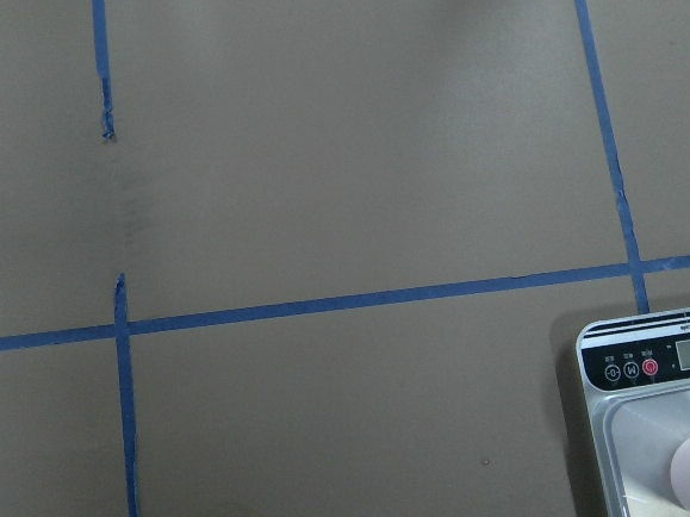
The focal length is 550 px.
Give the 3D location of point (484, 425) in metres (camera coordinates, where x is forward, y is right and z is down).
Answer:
(0.414, 0.105, 0.126)

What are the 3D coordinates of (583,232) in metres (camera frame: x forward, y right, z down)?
(0.443, 0.190, -0.020)

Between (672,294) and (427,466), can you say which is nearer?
(427,466)

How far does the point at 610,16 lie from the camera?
0.474 m

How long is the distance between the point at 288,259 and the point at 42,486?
0.239m

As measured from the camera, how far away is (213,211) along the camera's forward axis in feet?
1.403

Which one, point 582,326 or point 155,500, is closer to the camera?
point 155,500

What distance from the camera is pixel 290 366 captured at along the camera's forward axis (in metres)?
0.412

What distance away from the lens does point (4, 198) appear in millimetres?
419

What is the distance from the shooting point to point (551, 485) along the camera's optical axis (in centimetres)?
41.0

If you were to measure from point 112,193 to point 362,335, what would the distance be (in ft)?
0.721

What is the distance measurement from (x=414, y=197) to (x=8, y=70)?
0.333 metres

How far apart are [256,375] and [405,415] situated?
0.377 feet

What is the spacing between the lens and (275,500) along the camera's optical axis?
396mm

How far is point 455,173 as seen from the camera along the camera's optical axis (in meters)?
0.444

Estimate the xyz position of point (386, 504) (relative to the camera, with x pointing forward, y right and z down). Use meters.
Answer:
(0.400, 0.030, 0.180)

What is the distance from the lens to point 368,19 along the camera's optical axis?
0.461 meters

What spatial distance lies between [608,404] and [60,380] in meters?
0.395

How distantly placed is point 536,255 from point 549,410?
0.119 metres

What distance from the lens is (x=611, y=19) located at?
1.554 feet
